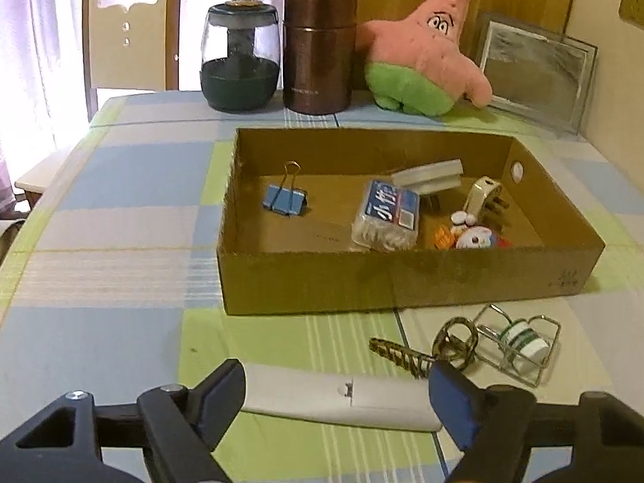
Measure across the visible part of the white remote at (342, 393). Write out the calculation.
Real size ≈ 3.6 cm
Opposite edges: (339, 425), (344, 374)
Apparent size = √((344 − 339)² + (425 − 374)²) = 51 px
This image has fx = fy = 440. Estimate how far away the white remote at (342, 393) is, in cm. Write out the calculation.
Depth = focal length × real size / apparent size = 440 × 3.6 / 51 = 31.1 cm
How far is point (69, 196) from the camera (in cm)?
44.2
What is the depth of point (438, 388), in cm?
12.4
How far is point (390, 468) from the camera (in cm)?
26.1
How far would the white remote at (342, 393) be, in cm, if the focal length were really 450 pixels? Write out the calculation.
Depth = focal length × real size / apparent size = 450 × 3.6 / 51 = 31.8 cm
